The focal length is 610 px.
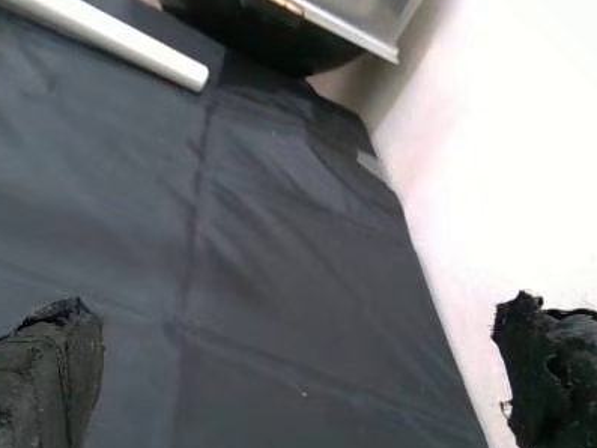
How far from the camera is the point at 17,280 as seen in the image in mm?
248

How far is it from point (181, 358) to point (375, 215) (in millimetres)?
283

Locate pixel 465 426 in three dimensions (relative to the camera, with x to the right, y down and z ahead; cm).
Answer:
(9.1, 11.1, 33.7)

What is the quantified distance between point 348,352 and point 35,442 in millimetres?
278

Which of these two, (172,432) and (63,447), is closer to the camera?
(63,447)

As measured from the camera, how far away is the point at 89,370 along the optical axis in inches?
3.62

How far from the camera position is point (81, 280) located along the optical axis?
270mm

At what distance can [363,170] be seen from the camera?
591 mm

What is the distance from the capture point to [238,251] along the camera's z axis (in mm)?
362

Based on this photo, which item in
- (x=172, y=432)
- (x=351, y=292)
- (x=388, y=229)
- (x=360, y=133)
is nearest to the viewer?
(x=172, y=432)

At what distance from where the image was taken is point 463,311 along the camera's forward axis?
429 mm

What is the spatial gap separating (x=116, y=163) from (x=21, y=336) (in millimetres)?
306

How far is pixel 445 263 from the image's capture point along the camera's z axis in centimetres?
47.4

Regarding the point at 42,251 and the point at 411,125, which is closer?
the point at 42,251

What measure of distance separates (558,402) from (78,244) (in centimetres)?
25.0

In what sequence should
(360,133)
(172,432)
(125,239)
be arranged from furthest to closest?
(360,133) > (125,239) > (172,432)

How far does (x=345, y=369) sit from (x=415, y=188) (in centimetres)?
27.6

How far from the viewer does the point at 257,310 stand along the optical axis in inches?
12.79

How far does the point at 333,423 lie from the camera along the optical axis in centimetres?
28.3

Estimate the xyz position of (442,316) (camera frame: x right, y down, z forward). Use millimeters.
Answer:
(101, 65, 436)

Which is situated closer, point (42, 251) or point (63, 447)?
point (63, 447)

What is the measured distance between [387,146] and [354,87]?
16.5cm

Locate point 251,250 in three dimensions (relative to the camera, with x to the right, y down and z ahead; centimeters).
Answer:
(-2.9, 1.6, 37.2)
